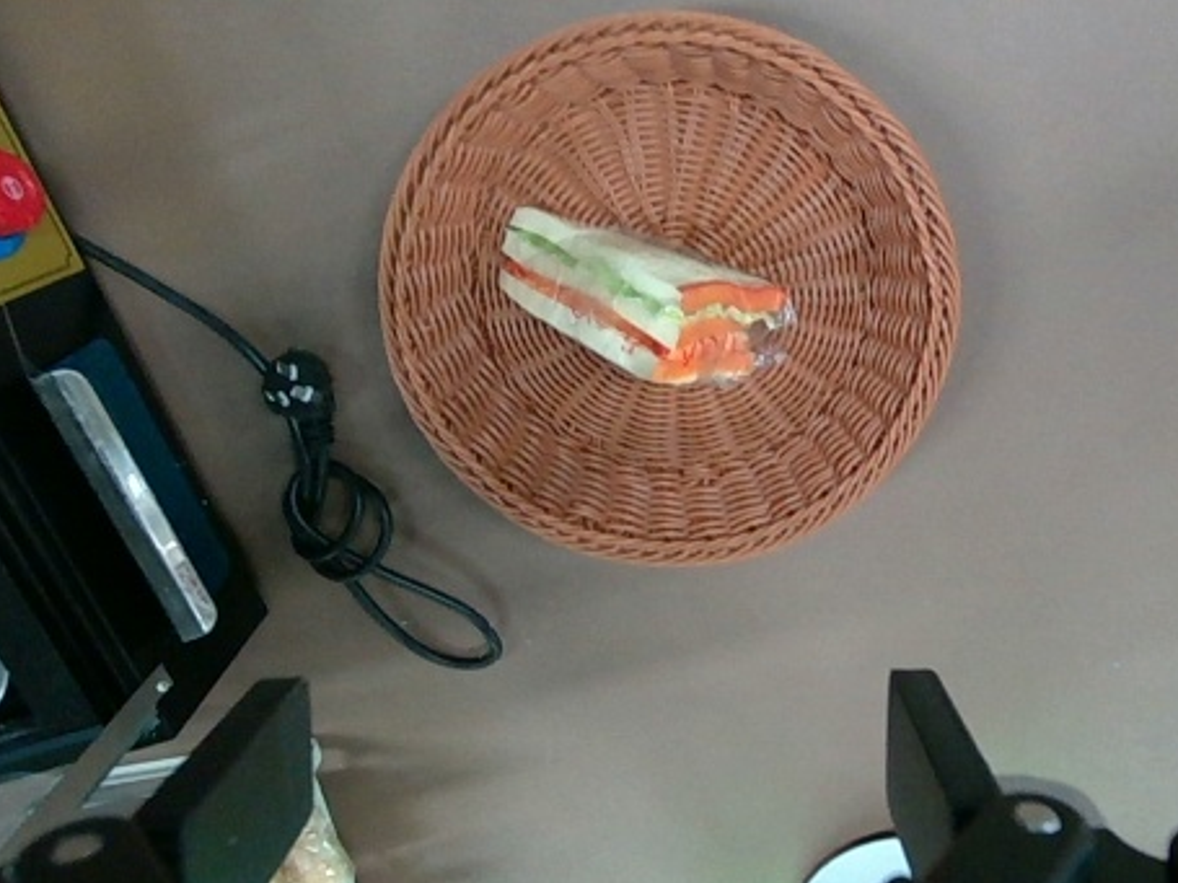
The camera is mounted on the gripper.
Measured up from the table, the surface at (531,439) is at 2.4 centimetres.
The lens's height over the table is 54.2 centimetres.
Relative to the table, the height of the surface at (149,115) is 0.0 centimetres.
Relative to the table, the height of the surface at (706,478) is 1.8 centimetres.
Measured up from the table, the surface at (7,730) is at 14.0 centimetres.
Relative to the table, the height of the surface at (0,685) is 13.4 centimetres.
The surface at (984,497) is 0.0 centimetres above the table.
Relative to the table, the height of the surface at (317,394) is 2.1 centimetres.
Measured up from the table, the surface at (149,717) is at 12.4 centimetres.
